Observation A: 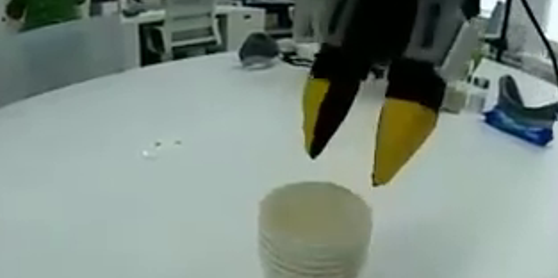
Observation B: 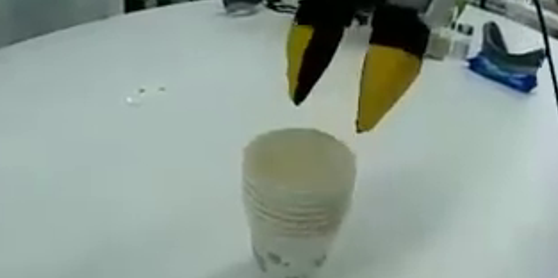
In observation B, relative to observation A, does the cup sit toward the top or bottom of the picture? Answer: Top
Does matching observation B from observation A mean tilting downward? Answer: Yes
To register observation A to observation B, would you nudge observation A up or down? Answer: Up
